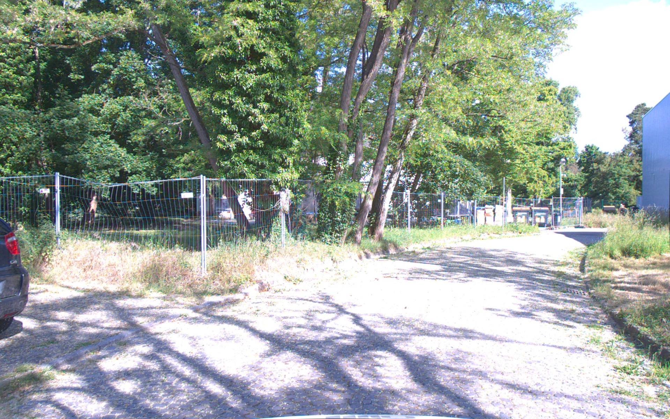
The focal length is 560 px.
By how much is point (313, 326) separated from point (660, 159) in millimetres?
77088

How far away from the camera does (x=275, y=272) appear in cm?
1176

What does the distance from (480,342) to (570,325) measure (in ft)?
5.97

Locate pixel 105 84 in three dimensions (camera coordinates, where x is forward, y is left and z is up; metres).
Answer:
(32.23, 13.43, 6.61)

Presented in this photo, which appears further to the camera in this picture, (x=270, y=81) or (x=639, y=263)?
(x=639, y=263)

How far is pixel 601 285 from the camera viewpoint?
10821 millimetres

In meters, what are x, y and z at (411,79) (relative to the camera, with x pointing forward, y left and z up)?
(20.22, -2.56, 4.32)

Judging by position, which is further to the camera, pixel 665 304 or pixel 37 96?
pixel 37 96

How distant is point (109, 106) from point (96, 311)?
23426mm

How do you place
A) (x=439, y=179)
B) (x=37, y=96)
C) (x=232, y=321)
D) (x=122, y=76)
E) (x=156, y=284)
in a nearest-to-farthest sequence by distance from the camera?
(x=232, y=321)
(x=156, y=284)
(x=439, y=179)
(x=122, y=76)
(x=37, y=96)

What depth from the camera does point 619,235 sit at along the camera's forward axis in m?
17.1

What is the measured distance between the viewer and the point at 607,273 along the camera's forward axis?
12484 millimetres

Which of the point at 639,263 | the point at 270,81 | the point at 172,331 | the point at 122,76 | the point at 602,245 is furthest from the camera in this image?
the point at 122,76

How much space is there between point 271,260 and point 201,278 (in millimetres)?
2064

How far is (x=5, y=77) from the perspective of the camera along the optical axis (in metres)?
26.8

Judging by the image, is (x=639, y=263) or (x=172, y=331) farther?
(x=639, y=263)

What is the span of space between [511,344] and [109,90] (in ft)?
102

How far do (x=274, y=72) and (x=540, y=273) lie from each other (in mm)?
7645

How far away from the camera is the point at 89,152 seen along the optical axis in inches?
1090

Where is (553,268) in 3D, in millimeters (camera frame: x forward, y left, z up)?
(14497, -5484, -1522)

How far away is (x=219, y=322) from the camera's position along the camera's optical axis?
7557 millimetres

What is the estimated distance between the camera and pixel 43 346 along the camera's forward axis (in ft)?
20.4

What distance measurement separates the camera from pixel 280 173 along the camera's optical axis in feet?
44.9
